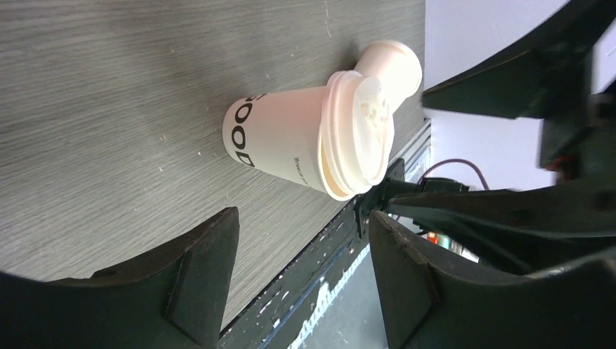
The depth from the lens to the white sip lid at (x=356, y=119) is 8.1 in.
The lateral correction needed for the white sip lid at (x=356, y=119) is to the right.
